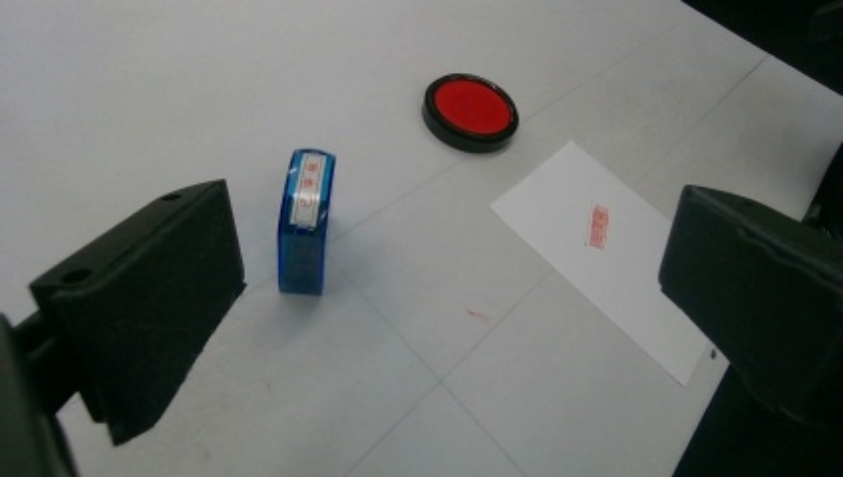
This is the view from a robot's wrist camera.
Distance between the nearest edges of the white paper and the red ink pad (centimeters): 2.5
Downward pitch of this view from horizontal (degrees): 55
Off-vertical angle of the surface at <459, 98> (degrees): 89
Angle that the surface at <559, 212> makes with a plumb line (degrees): 90
